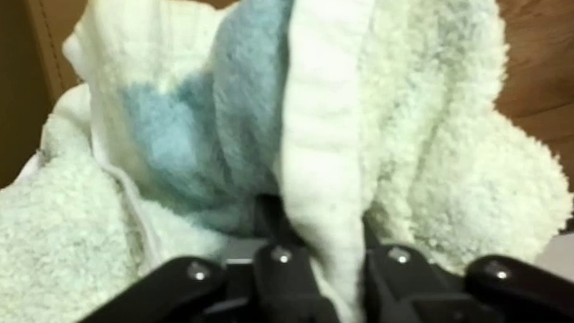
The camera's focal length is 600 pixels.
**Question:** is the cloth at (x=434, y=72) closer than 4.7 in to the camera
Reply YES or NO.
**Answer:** NO

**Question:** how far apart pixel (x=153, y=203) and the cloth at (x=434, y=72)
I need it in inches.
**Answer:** 3.2 in

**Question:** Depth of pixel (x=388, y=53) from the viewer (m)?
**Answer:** 0.145 m

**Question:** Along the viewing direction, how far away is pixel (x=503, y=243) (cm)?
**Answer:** 15.1 cm

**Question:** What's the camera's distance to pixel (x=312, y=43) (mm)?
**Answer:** 136 mm

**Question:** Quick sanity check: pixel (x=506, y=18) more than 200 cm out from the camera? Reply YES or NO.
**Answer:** NO

